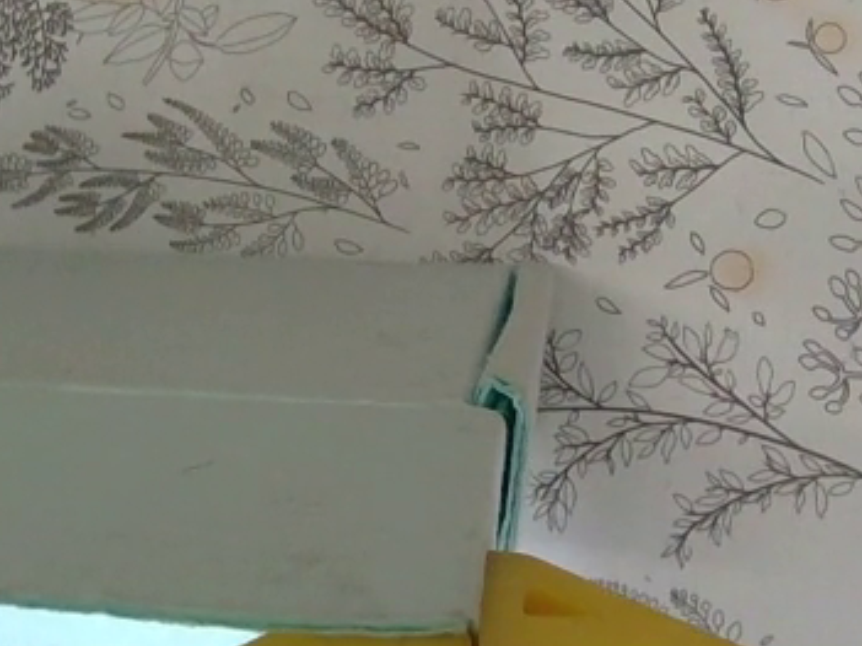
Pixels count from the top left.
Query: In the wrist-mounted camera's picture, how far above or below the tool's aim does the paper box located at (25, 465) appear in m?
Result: up: 0.008
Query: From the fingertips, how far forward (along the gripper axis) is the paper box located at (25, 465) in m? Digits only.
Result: 0.012
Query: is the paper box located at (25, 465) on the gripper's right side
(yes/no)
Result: no
